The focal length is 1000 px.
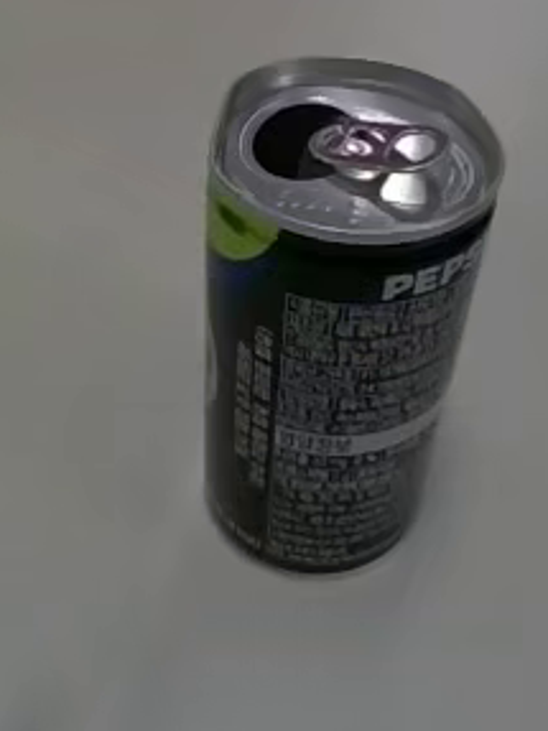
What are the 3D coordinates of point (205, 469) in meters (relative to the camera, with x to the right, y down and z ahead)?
(-0.017, 0.025, 0.252)

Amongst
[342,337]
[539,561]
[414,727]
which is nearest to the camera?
[342,337]

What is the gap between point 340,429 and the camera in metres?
0.193

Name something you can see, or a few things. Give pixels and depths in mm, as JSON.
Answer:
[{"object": "can", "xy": [345, 314], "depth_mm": 169}]

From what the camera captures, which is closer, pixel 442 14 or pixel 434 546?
pixel 434 546

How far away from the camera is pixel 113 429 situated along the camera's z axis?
0.260 metres

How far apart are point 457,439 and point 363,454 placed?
2.72 inches

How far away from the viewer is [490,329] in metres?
0.288

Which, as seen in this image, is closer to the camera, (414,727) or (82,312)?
(414,727)

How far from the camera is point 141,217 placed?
1.034 feet

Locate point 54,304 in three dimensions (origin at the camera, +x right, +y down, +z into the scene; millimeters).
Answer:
(-62, -18, 288)

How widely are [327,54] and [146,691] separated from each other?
10.18 inches

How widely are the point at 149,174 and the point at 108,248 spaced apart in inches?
1.50

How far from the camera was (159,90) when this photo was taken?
0.363 metres

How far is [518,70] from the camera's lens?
1.257 feet

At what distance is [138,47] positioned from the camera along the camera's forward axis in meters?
0.381

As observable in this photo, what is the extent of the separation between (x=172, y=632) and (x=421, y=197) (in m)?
0.114

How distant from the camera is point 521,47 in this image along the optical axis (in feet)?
1.292
